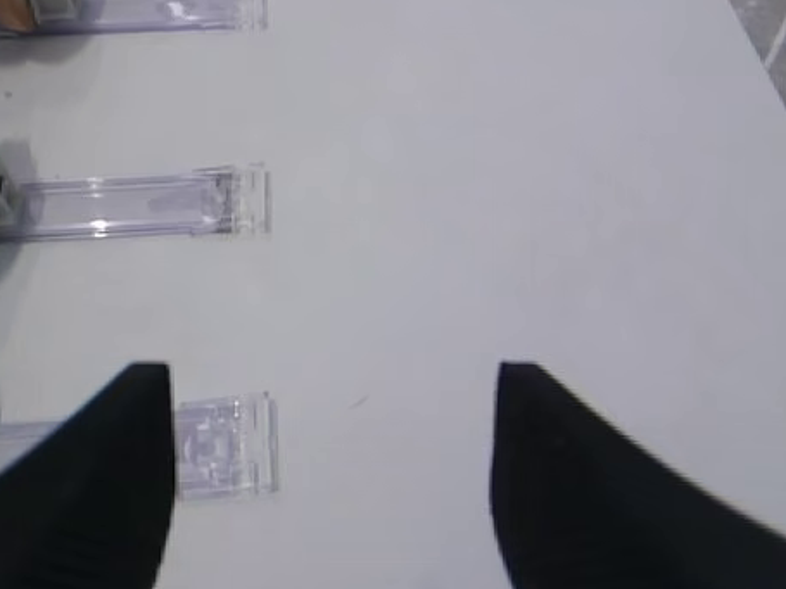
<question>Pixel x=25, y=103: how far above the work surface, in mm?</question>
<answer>0mm</answer>
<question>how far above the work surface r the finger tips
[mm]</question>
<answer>204mm</answer>
